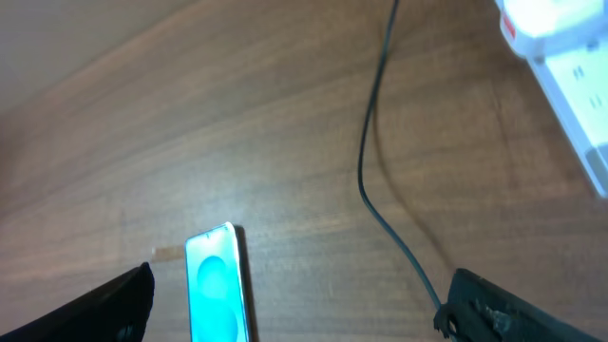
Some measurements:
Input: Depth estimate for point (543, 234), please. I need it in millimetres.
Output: roughly 204 millimetres
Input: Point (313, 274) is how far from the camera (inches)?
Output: roughly 10.5 inches
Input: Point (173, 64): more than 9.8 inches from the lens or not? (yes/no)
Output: yes
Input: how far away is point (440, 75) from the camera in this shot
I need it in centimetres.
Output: roughly 26.5 centimetres
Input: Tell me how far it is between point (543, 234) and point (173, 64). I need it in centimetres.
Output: roughly 46.8 centimetres
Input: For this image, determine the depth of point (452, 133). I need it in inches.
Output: roughly 9.7 inches
